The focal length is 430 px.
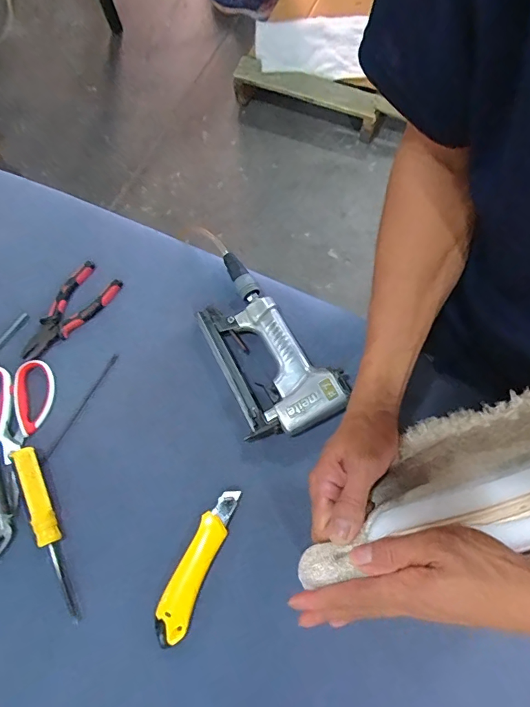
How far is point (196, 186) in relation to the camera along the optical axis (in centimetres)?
148.7

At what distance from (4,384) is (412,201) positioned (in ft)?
1.71

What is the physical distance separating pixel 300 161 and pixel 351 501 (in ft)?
4.64

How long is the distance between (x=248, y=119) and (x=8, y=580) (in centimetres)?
151.5

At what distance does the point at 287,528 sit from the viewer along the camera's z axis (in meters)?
0.49

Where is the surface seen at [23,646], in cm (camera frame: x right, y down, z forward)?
(-26.0, 31.5, 46.4)

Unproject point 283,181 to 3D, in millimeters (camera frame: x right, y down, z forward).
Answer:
(64, -595, 1497)

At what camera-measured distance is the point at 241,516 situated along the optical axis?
490mm

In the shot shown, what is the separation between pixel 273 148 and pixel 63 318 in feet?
3.92

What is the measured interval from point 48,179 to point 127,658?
134.9 centimetres

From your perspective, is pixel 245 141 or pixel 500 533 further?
pixel 245 141

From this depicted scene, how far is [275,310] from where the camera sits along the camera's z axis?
544 millimetres

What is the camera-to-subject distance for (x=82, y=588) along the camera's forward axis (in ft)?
1.56

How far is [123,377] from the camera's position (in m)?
0.56

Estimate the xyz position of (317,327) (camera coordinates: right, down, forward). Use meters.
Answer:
(0.069, -0.034, 0.569)

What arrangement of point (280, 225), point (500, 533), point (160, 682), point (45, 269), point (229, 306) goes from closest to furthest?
1. point (500, 533)
2. point (160, 682)
3. point (229, 306)
4. point (45, 269)
5. point (280, 225)

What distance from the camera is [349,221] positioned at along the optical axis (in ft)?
4.76

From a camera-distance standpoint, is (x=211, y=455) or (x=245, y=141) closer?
(x=211, y=455)

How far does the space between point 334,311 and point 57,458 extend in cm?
40.2

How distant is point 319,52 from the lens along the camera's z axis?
1.48 meters

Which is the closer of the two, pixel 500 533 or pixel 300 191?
pixel 500 533

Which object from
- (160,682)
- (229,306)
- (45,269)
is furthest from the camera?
(45,269)

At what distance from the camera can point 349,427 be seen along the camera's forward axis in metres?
0.36
